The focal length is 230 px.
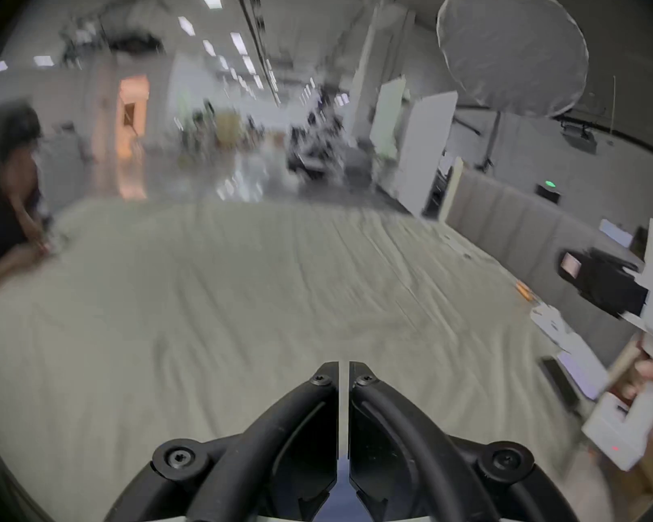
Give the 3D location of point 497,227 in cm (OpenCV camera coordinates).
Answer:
(75.7, -15.3, 83.0)

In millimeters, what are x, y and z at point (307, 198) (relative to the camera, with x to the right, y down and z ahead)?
(-263, -829, 2983)

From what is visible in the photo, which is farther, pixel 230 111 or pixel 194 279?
pixel 230 111

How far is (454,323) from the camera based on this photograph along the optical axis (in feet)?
1.482

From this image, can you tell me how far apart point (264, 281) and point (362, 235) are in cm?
43.5

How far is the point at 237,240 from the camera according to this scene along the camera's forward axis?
0.619m

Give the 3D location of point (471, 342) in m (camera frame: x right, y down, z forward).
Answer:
(0.306, 0.174, 0.404)

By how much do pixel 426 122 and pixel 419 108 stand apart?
0.433 meters

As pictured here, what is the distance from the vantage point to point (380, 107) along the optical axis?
372.7 cm

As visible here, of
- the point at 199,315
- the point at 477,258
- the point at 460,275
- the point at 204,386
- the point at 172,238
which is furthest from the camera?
the point at 477,258

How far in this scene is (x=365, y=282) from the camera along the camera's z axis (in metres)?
0.546

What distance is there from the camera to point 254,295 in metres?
0.436

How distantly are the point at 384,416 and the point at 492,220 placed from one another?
110.4 centimetres

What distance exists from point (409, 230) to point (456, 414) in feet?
2.627

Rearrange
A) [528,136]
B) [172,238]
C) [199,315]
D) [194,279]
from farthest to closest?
[528,136], [172,238], [194,279], [199,315]

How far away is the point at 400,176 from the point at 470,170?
103.81 inches

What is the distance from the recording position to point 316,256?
0.612 m

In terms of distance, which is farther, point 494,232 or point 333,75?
point 333,75

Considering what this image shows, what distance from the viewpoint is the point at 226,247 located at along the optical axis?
0.577 metres

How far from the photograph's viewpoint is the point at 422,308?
489mm

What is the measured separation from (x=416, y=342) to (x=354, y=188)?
398.7 centimetres

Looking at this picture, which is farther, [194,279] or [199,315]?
[194,279]

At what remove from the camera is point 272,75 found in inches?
201.28
